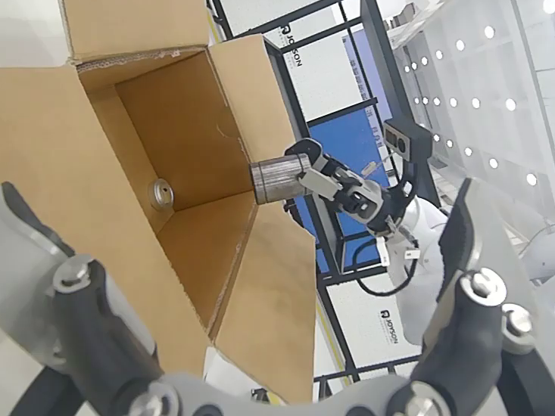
**As a shutter curtain closes across the frame starting from the right, which is hidden last, the tape roll or the cylinder located at (271, 178)?**
The tape roll

**If the cylinder located at (271, 178) were packed so it is in the same image column as the tape roll, would that mean pushing it right?**
No

**After a quarter turn to the left, which edge would the box located at (129, 142) be closer to, the top or bottom?**
Bottom

